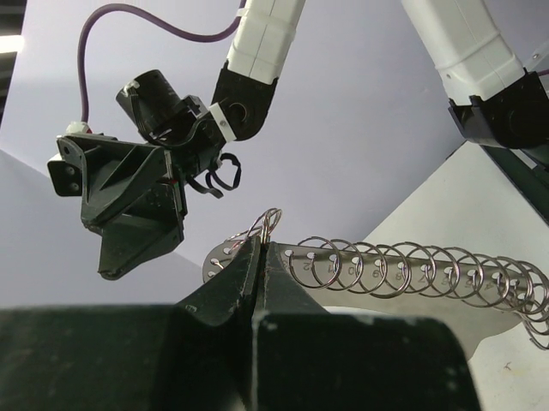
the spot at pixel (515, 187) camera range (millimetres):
459
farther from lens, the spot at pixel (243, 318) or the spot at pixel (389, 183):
spot at pixel (389, 183)
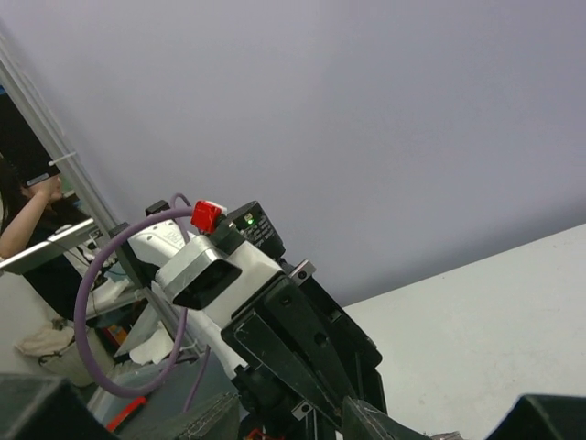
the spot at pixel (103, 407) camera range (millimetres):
819
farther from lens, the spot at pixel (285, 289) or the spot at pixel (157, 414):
spot at pixel (157, 414)
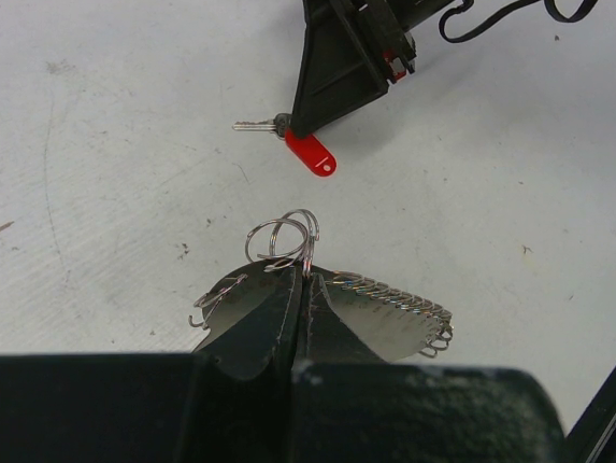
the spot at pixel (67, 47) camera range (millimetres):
328
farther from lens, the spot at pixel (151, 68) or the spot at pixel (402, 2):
spot at pixel (151, 68)
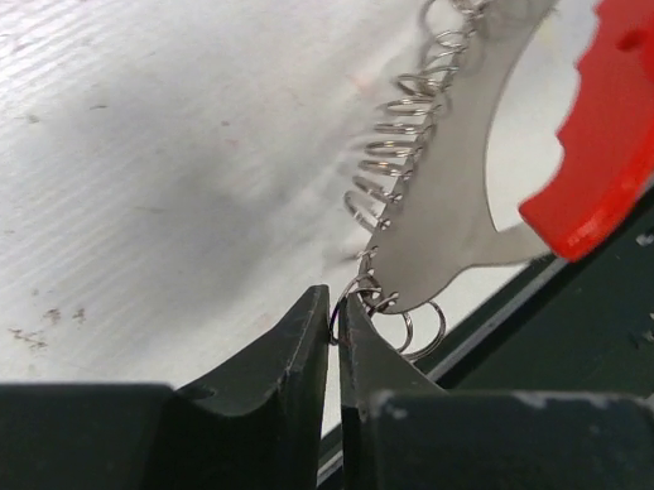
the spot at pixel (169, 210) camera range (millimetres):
176
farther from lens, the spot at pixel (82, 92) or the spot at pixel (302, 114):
spot at pixel (302, 114)
